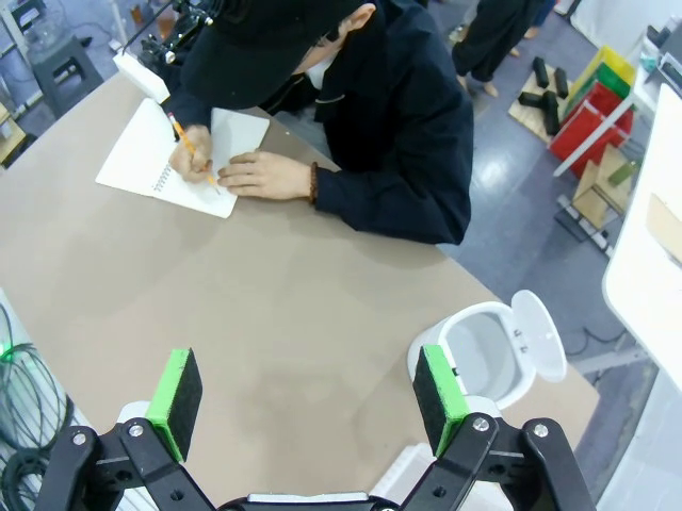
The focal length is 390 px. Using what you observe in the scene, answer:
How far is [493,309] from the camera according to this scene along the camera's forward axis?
472 mm

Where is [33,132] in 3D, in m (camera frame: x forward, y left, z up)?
(1.553, 1.688, 0.738)

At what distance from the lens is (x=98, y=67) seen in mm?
1729

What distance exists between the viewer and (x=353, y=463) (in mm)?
507

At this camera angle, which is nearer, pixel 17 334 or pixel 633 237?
pixel 17 334

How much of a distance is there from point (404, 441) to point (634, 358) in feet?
2.468

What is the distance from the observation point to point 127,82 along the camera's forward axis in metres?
0.683

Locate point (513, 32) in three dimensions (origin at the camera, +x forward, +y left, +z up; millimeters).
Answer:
(1459, -807, 1100)

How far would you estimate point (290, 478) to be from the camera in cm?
49.0

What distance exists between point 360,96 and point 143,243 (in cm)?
43.1

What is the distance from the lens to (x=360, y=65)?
54.3 centimetres

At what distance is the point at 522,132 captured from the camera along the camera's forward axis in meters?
1.939

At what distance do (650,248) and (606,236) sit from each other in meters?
1.275

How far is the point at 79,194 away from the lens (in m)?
0.590

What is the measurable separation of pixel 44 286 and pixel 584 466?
6.723 ft

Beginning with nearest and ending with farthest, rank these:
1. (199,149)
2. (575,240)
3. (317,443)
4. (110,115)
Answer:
(317,443) → (199,149) → (110,115) → (575,240)

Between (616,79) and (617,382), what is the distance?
1.653 metres

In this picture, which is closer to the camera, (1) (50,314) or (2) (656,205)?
(1) (50,314)

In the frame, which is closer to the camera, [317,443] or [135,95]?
[317,443]

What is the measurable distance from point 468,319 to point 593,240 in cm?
169.6

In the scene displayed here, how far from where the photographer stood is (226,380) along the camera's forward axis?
20.71 inches

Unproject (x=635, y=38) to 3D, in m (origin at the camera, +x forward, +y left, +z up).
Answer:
(2.156, -2.495, 1.932)

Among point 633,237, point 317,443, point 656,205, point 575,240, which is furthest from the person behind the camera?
point 575,240
